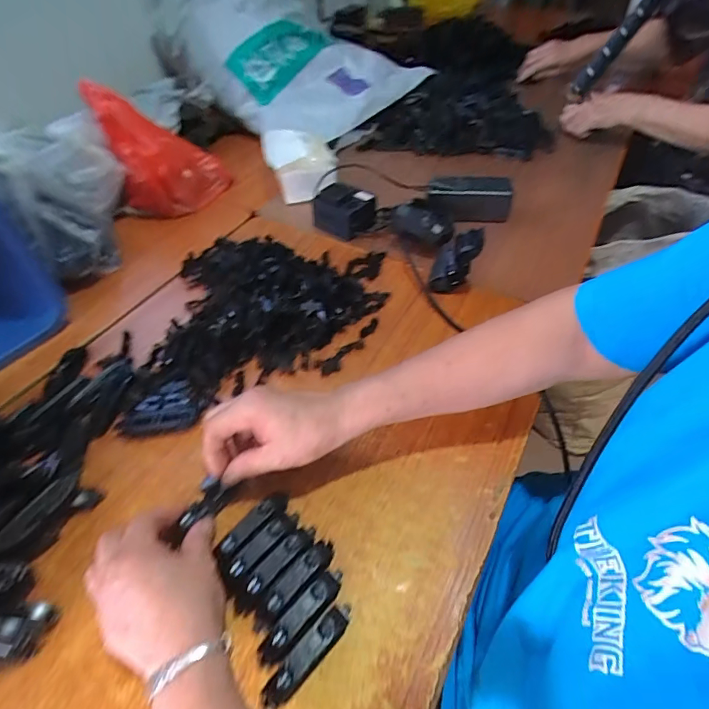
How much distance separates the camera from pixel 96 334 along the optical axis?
0.523 m

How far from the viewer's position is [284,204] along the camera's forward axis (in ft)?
2.295

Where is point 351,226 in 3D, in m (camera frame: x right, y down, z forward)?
(-0.004, -0.192, 0.637)

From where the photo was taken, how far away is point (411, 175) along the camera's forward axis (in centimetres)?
79.7

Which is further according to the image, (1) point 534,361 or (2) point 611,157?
(2) point 611,157

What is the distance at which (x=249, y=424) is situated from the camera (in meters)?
0.347

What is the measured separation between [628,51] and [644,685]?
1565mm

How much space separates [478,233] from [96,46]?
3.594 feet

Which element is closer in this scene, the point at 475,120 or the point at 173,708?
the point at 173,708

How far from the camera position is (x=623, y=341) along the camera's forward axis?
32.7 centimetres

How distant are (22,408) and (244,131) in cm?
72.1

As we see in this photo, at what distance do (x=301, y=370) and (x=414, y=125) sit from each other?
2.133ft

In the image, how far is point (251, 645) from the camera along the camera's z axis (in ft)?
1.040

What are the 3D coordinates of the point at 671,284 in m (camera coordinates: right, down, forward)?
(0.222, -0.049, 0.297)

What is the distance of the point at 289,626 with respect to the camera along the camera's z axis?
1.020ft

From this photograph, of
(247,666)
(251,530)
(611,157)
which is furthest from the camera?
(611,157)

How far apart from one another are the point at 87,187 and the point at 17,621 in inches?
22.71

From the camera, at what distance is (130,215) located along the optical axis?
68.9 cm

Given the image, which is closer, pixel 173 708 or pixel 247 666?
pixel 173 708

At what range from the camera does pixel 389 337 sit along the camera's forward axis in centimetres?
52.4

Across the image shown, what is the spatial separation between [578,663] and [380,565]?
6.18 inches

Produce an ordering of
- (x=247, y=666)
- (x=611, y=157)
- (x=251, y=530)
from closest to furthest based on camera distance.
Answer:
(x=247, y=666), (x=251, y=530), (x=611, y=157)

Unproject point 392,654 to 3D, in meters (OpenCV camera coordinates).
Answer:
(0.028, 0.222, 0.313)
